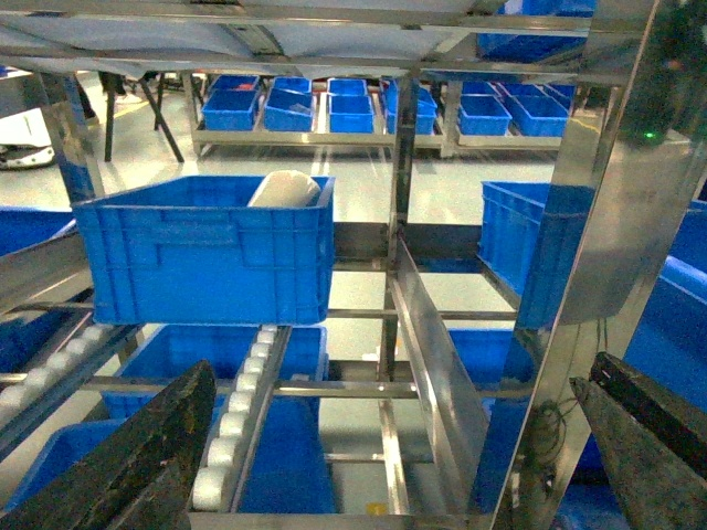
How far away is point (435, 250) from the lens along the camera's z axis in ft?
3.253

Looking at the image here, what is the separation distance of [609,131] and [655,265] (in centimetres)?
6.1

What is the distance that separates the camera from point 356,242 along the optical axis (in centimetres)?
99.7

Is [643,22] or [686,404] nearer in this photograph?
[686,404]

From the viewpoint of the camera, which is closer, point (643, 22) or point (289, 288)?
point (643, 22)

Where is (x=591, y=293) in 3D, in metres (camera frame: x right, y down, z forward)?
(0.095, 0.007, 0.186)

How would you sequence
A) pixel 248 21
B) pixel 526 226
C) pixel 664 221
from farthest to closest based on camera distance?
1. pixel 526 226
2. pixel 248 21
3. pixel 664 221

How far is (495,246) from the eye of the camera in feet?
2.864

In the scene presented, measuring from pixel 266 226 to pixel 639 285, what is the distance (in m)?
0.447

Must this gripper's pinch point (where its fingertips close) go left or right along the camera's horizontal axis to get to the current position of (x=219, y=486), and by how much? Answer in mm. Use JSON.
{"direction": "left", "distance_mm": 124}

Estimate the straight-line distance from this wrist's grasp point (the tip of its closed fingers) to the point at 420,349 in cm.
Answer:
48.4

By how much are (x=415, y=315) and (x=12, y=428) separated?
475mm

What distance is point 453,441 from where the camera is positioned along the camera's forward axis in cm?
41.8

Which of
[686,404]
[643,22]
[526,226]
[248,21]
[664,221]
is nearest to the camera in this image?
[686,404]

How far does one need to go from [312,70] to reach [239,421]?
52.6 centimetres

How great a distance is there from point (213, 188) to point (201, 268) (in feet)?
1.435

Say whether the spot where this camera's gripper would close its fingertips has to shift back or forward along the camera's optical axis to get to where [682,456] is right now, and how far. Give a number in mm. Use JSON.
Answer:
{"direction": "back", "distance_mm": 25}

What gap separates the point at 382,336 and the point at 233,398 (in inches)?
27.55

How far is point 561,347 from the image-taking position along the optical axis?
201 mm

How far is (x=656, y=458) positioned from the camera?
8.0 cm

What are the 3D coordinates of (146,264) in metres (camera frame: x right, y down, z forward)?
(-0.279, -0.014, 0.568)

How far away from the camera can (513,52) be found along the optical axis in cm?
72.5

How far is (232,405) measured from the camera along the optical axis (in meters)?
0.455

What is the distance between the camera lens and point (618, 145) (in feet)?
0.514

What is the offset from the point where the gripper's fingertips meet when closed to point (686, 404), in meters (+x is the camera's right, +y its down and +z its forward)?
(0.049, 0.001, -0.021)

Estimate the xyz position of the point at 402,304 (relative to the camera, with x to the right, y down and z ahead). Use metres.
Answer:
(0.063, 0.047, 0.731)

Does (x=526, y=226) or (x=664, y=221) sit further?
(x=526, y=226)
